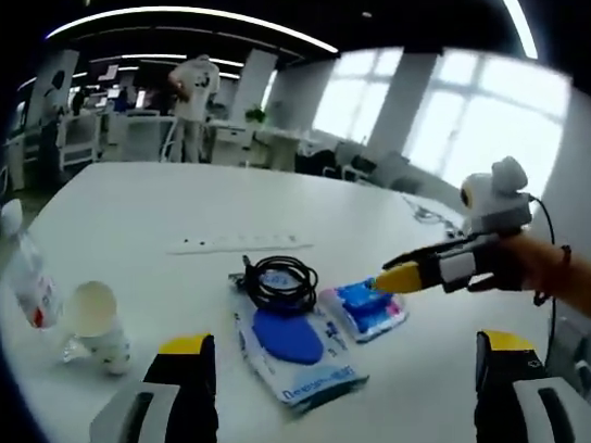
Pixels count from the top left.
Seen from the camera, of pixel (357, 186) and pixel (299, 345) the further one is pixel (357, 186).
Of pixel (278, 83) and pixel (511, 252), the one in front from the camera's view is pixel (511, 252).
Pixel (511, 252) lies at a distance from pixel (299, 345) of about 0.256 m.
